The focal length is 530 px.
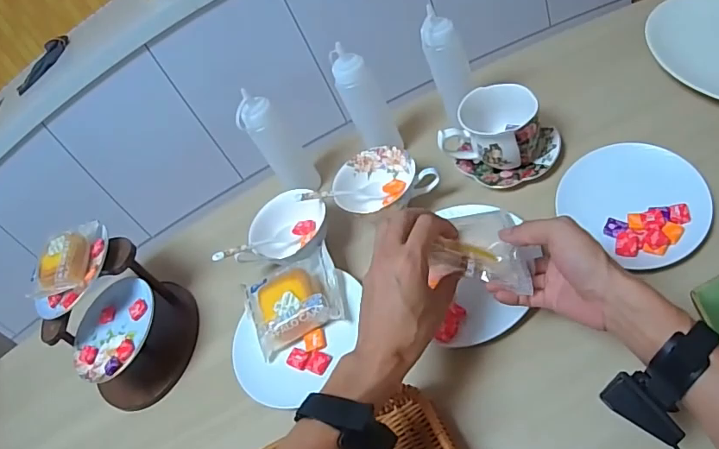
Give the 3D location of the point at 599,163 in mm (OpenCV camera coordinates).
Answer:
(266, -72, 551)

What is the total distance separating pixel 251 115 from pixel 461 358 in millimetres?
381

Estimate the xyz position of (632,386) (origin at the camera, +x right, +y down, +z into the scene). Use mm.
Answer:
(196, 116, 336)

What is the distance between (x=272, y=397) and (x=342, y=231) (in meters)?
0.240

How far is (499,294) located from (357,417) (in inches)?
6.96

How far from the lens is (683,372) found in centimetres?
30.5

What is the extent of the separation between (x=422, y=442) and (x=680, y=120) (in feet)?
1.652

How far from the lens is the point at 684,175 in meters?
0.505

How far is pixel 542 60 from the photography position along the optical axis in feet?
2.402

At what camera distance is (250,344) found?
1.931 feet

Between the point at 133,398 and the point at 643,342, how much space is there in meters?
0.611

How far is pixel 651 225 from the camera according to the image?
19.29 inches

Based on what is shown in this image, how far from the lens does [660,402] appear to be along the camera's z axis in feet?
1.046

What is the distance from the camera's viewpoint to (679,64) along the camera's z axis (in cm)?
60.5

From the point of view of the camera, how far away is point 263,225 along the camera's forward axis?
66.3 centimetres

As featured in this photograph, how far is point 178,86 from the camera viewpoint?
66.05 inches

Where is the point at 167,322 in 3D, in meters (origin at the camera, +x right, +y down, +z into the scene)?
(-0.261, 0.126, 0.678)
